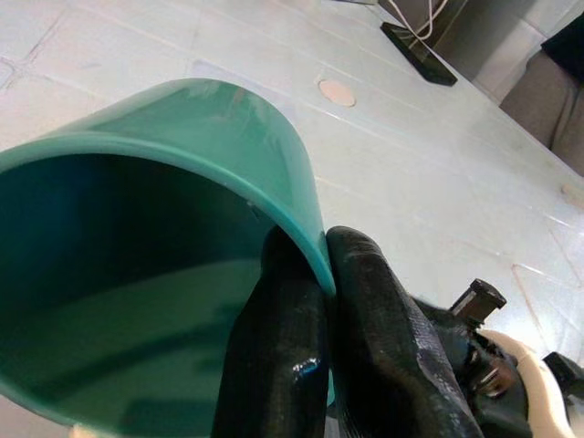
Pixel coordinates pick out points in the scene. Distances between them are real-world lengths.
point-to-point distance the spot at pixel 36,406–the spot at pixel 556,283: 44.9 cm
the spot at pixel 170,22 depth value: 38.6 cm
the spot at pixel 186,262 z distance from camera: 13.7 cm
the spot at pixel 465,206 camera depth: 39.9 cm
